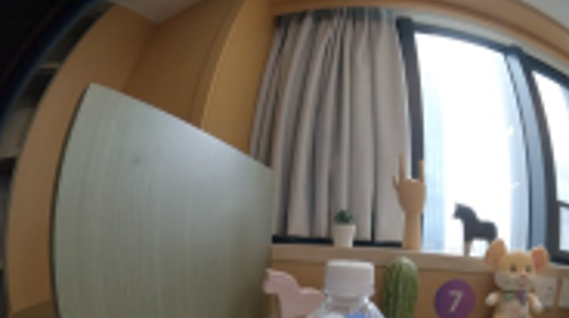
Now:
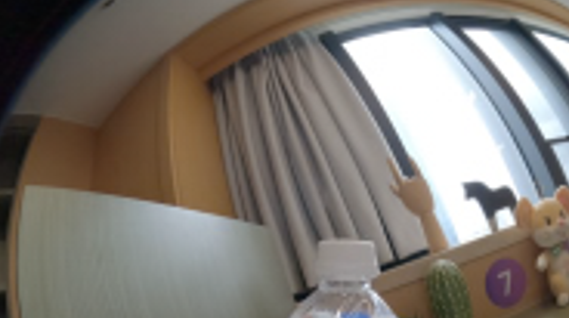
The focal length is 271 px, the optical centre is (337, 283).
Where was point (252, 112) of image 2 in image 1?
[302, 61]
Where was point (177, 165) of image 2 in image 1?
[216, 85]
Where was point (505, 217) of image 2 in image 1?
[479, 248]
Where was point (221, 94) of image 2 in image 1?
[283, 33]
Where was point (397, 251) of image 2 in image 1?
[375, 234]
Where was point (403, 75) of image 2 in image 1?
[455, 85]
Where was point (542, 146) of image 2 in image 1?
[551, 204]
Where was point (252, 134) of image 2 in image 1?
[294, 80]
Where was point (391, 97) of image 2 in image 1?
[435, 100]
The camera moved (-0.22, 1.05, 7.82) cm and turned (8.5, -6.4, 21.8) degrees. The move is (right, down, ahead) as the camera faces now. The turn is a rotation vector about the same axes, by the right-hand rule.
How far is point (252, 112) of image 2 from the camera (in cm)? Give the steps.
In image 1: (302, 61)
Lens distortion: too large to triangulate
Estimated depth ≈ 98.6 cm
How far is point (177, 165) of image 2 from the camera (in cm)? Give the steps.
In image 1: (216, 85)
Lens distortion: too large to triangulate
Estimated depth ≈ 74.9 cm
